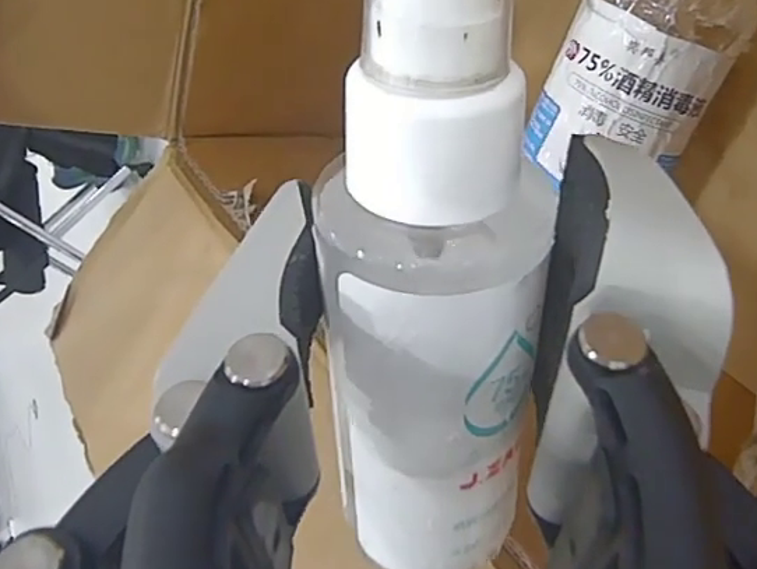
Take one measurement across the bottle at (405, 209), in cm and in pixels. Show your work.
True size ≈ 3.6 cm
Endpoints: (313, 199), (551, 227)
Size in the image = √((551 - 313)² + (227 - 199)²) = 240 px
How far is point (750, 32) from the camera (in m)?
0.25
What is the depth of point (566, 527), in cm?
8.2
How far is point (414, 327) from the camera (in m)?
0.10
